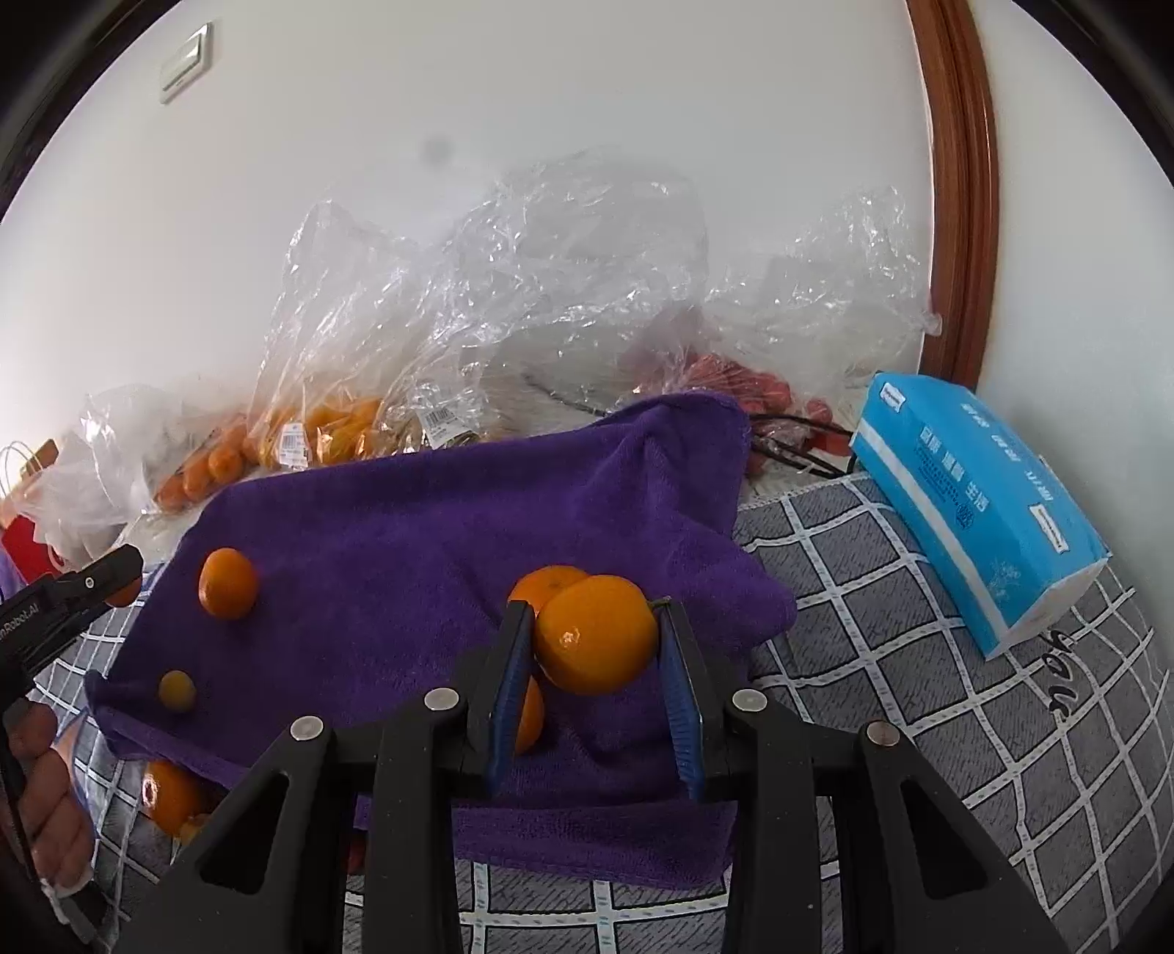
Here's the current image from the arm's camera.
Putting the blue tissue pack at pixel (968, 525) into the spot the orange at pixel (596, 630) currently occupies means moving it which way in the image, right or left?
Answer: left
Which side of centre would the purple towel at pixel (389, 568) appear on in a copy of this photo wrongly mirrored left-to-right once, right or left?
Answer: right
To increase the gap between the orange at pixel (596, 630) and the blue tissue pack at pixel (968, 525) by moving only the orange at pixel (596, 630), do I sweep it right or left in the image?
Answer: left
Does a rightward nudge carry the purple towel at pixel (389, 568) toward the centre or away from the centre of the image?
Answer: toward the centre
